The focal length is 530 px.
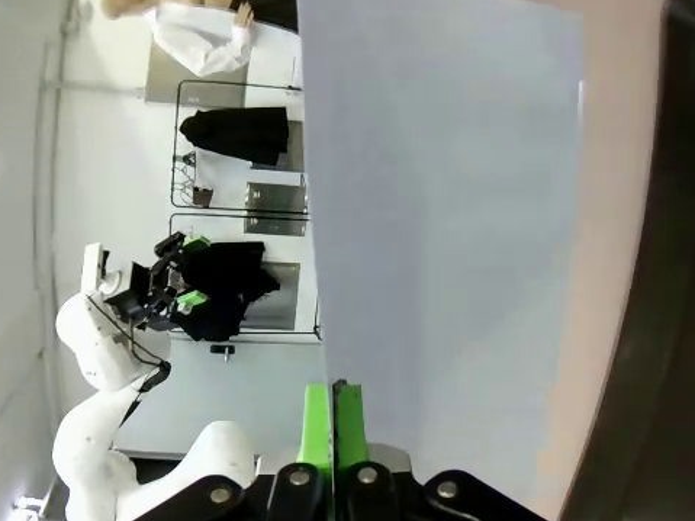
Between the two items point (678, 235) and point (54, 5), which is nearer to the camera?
point (678, 235)

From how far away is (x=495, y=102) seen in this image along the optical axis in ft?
0.54

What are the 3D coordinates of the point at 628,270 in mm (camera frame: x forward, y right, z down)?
(278, 165, 6)

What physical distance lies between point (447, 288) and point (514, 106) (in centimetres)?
6.6

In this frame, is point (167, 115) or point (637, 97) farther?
point (167, 115)

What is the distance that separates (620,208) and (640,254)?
6.3 cm

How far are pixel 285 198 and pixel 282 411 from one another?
2.10 meters

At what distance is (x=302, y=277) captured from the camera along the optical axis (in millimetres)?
4810

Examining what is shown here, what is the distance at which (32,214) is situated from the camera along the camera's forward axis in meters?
3.82

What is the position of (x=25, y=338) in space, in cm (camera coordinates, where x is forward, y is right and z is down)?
(361.3, -256.9, 63.3)

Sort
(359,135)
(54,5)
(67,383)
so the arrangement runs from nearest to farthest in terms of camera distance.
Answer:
(359,135) → (54,5) → (67,383)

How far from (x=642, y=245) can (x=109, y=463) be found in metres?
1.05

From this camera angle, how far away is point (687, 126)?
214 mm

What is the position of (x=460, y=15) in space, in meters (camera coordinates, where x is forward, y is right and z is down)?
(0.154, 0.037, -0.079)

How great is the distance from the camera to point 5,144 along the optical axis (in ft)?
10.40

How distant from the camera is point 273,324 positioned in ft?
15.95

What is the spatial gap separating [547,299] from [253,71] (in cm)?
440.4

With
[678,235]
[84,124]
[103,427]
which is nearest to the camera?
[678,235]

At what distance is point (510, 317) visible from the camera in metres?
0.19

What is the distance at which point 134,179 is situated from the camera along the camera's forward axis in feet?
14.09

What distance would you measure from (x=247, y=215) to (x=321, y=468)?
4.53 meters

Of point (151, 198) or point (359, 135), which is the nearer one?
point (359, 135)

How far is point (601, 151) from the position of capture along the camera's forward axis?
30.4 centimetres
